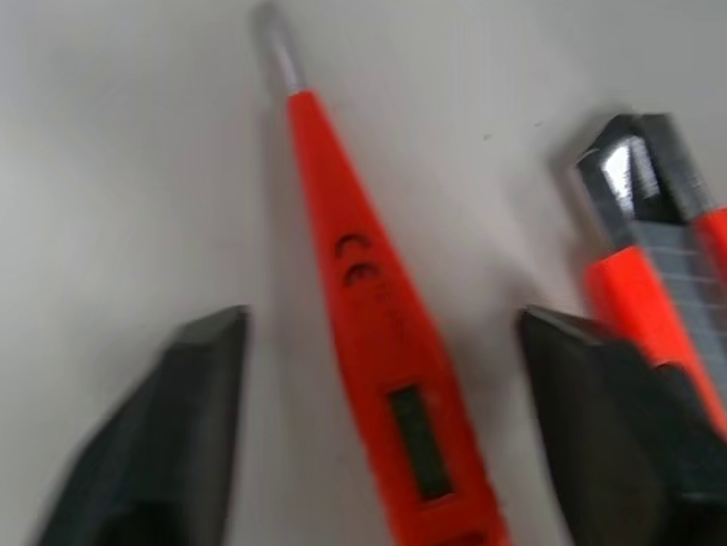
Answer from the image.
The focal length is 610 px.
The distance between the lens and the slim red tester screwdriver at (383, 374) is 3.7 inches.
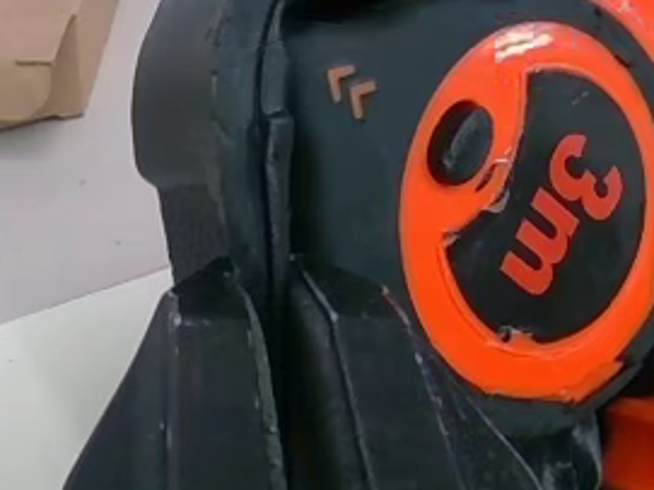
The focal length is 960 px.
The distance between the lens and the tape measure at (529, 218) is 4.7 inches.
